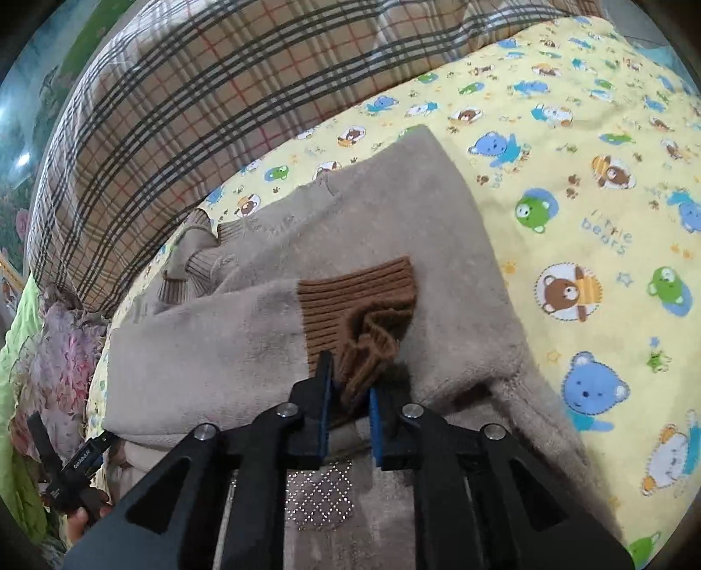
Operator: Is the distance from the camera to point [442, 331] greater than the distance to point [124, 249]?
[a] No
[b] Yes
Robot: a
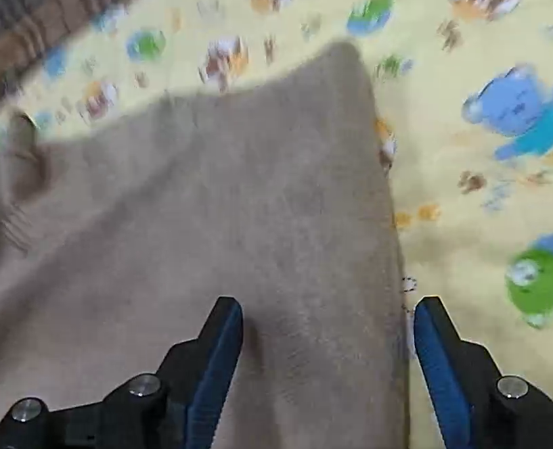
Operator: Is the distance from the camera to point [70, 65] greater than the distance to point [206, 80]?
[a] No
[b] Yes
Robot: b
